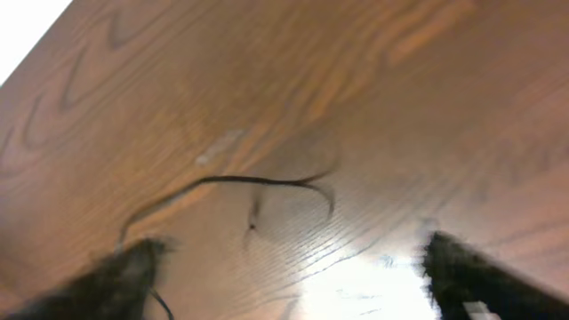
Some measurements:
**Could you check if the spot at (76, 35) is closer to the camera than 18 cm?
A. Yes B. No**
B.

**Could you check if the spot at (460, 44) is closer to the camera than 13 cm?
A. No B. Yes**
A.

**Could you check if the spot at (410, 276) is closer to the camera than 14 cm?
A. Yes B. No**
B.

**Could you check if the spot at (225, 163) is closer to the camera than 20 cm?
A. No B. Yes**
A.

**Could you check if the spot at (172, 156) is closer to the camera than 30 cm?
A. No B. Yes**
A.

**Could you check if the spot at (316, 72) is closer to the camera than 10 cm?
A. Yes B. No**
B.

